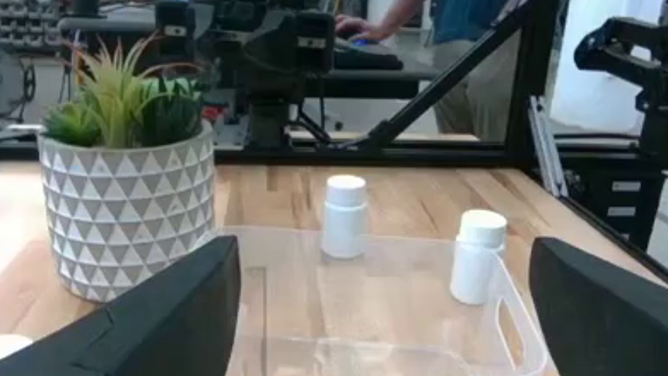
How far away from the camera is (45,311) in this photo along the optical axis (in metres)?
0.432

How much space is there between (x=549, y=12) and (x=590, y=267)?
0.774 meters

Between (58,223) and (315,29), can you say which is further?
(315,29)

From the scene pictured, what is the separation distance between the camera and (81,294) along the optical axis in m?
0.449

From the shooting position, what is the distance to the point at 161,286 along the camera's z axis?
0.083 metres

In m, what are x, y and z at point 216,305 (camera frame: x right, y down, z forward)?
(-0.019, 0.019, 0.090)

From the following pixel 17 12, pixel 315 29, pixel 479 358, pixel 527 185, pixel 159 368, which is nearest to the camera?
pixel 159 368

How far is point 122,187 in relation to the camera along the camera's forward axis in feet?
1.333

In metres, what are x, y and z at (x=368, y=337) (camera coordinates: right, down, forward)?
(0.024, 0.105, 0.393)

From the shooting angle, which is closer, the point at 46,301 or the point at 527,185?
the point at 46,301

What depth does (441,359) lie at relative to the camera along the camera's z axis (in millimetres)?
377

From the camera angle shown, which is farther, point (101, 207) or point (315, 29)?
point (315, 29)

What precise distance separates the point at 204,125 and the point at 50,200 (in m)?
0.130

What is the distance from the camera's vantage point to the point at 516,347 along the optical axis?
39.7 centimetres

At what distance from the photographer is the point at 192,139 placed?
0.436 meters

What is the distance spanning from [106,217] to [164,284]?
361 millimetres

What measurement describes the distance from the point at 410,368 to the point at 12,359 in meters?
0.333

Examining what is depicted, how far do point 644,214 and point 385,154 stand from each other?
0.497 metres

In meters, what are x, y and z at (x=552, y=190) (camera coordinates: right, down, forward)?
(0.302, 0.003, 0.762)

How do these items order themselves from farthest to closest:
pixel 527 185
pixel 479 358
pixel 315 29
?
pixel 527 185, pixel 315 29, pixel 479 358

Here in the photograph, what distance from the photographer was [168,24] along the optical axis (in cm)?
56.7

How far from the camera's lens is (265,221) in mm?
623

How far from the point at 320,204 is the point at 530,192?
0.289m
